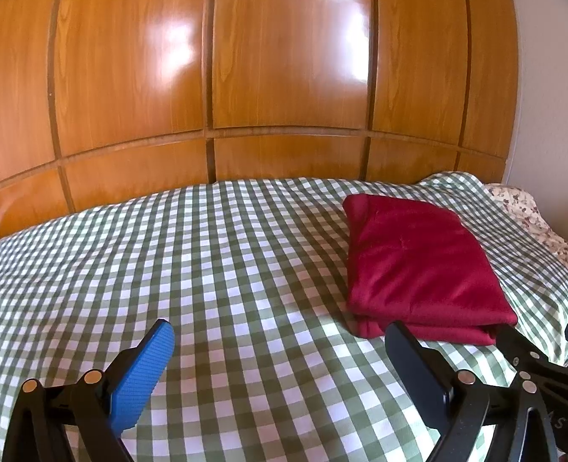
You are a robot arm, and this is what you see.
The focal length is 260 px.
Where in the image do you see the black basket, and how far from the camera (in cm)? The camera can't see the black basket from here.
